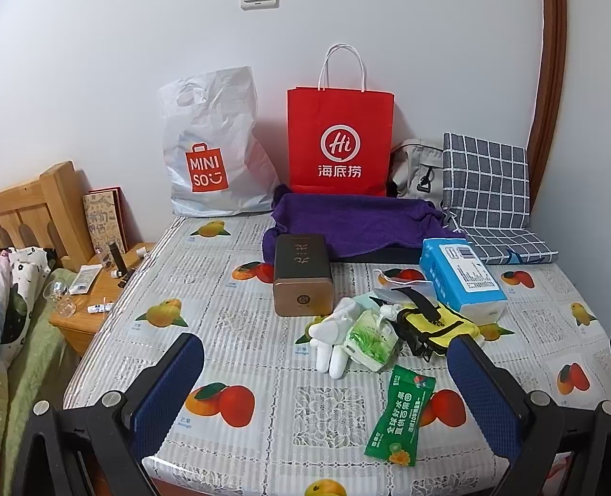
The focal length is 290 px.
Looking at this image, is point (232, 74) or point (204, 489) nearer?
point (204, 489)

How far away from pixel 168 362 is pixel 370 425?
26.9cm

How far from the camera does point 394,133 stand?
691 mm

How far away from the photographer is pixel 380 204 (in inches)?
25.86

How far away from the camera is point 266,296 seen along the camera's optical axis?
44.3 cm

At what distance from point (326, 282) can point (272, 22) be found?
1.991 ft

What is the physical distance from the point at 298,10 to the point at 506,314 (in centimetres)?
76.6

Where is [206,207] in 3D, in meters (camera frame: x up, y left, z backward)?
(0.091, 0.222, -0.626)

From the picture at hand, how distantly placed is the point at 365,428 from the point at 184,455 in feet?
0.657

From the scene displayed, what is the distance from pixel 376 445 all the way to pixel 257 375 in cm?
16.1

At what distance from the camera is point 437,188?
62.5 centimetres

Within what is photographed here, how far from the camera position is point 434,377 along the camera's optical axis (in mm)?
312

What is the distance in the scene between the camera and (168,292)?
1.452 ft

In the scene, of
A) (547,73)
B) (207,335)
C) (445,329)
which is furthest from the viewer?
(547,73)

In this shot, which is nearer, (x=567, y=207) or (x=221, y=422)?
(x=221, y=422)

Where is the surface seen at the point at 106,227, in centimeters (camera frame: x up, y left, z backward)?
(6.9, 65.3, -79.7)

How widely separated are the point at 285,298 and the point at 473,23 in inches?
31.22

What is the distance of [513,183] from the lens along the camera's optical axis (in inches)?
22.63

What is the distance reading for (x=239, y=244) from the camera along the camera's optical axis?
557mm

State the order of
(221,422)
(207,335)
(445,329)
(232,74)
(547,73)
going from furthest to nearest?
(547,73) → (232,74) → (207,335) → (445,329) → (221,422)

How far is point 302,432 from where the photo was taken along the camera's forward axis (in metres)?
0.266

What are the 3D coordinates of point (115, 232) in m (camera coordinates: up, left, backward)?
(0.053, 0.616, -0.803)

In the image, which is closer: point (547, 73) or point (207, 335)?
point (207, 335)
